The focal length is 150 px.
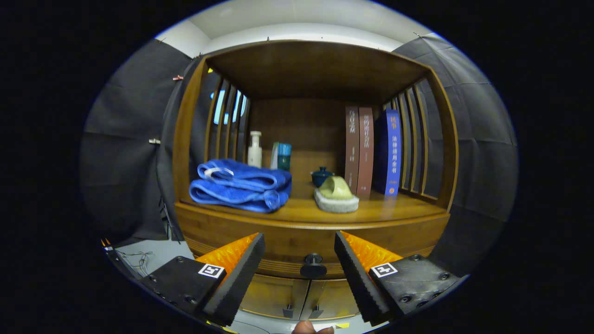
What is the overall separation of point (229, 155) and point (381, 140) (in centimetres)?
45.0

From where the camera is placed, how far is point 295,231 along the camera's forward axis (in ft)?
0.621

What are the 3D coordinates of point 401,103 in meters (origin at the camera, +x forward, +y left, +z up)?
(0.348, -0.315, 0.251)

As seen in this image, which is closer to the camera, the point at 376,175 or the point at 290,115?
the point at 376,175

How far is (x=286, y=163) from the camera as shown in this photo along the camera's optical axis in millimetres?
426

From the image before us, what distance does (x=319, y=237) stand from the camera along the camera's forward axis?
0.187 metres

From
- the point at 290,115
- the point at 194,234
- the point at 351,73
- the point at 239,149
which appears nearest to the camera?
the point at 194,234

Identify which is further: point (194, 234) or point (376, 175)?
point (376, 175)

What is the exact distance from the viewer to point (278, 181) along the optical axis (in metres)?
0.255

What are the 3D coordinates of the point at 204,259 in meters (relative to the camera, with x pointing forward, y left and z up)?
(0.076, 0.069, -0.072)

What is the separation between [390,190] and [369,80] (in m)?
0.359

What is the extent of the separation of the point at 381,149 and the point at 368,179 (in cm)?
11.4

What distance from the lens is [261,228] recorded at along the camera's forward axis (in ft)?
0.630

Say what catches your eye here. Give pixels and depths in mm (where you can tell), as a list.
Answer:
- wooden countertop [371,210]: 241 mm
- small dark lidded pot [321,176]
- pale green slipper [337,194]: 246 mm
- folded blue towel [241,185]: 235 mm
- white pump bottle [254,150]: 427 mm
- teal box [282,156]: 420 mm

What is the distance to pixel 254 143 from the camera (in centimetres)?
43.1

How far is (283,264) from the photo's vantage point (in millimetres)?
195

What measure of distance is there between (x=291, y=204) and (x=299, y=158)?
0.951 feet

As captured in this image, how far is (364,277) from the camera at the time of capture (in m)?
0.062
